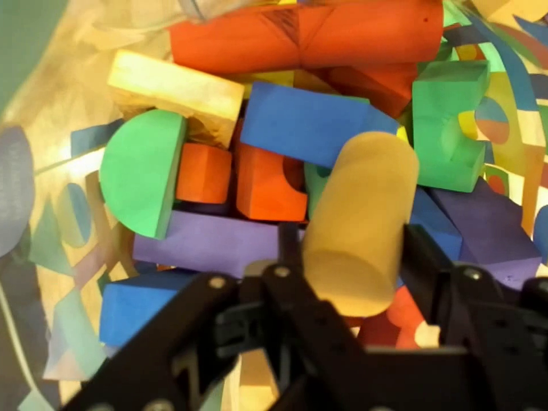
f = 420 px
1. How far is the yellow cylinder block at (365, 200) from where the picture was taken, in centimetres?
16.7 centimetres.
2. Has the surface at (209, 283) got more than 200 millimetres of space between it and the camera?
No.
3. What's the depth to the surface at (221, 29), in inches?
9.4 inches.
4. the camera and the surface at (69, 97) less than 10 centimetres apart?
No.
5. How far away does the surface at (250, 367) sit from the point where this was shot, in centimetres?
27.3 centimetres.
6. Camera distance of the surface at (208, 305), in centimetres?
10.6 centimetres.
